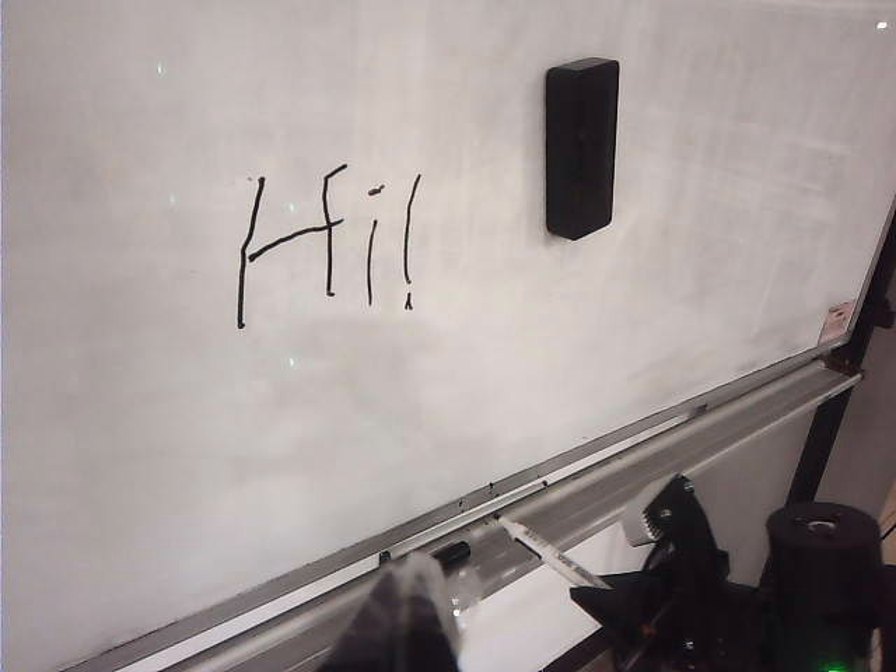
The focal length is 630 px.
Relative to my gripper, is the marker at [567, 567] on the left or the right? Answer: Right
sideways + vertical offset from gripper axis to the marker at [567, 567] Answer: 9.9 cm right / 22.9 cm down
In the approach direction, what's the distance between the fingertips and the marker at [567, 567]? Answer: Approximately 22.8 cm
